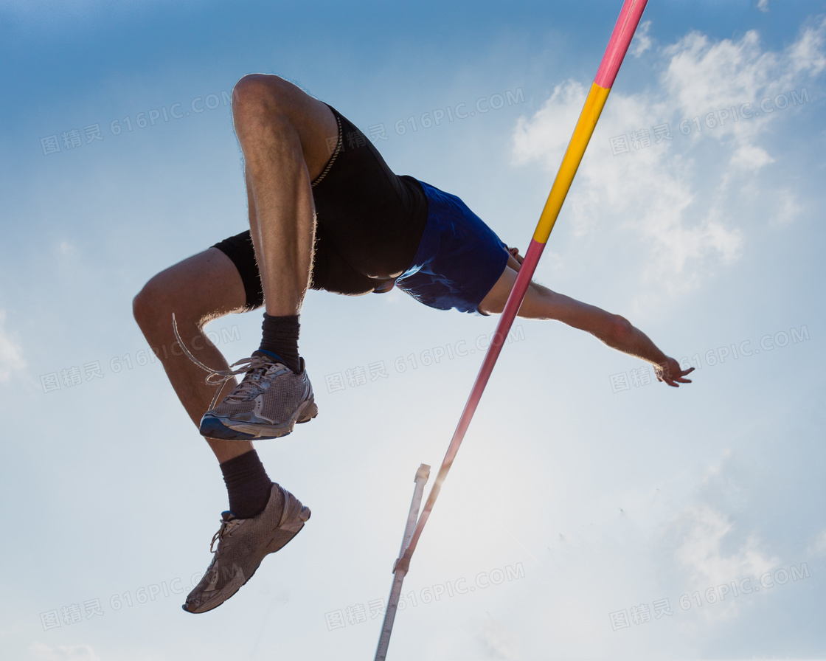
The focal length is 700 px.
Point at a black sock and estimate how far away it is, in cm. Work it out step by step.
Position in the image: (246, 484)
Opposite edges: (243, 454), (251, 517)
Size in pixels = sqrt((251 - 243)^2 + (517 - 454)^2) = 64 px
Real size ≈ 10.6 cm
Distance = focal length * real size / size in pixels = 700 * 10.6 / 64 = 115.9 cm
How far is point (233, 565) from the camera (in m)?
1.148
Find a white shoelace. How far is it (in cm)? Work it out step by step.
Position in the image: (226, 373)
Opposite edges: (175, 338), (258, 386)
Size in pixels = sqrt((258 - 175)^2 + (386 - 338)^2) = 96 px
Real size ≈ 13.2 cm
Distance = focal length * real size / size in pixels = 700 * 13.2 / 96 = 96.2 cm
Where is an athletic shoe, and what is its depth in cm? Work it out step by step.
Position in the image: (246, 549)
Opposite edges: (186, 611), (294, 496)
Size in pixels = sqrt((294 - 186)^2 + (611 - 496)^2) = 158 px
Real size ≈ 25.9 cm
Distance = focal length * real size / size in pixels = 700 * 25.9 / 158 = 114.7 cm
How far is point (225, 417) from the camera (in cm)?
90.8
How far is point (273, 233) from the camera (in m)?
0.940
